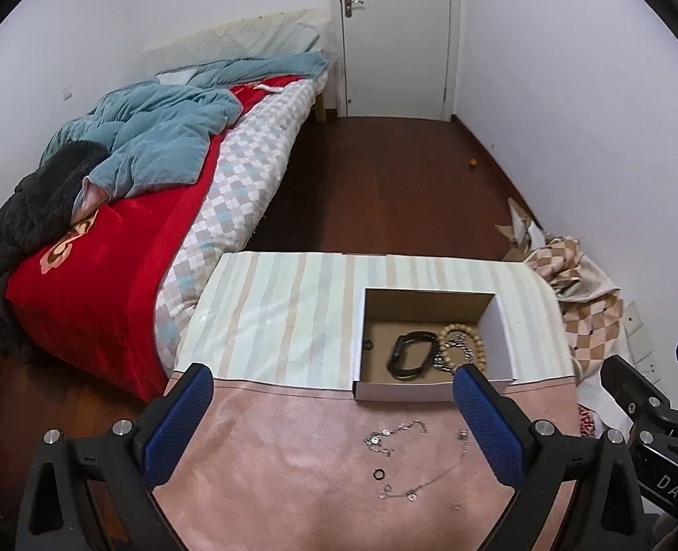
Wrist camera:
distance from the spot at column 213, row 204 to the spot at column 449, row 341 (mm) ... 512
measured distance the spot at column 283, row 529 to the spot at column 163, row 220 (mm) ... 538
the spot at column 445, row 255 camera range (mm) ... 1092
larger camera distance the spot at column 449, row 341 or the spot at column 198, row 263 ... spot at column 198, row 263
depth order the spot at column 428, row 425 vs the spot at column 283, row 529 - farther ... spot at column 428, row 425
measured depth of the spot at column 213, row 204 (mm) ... 560
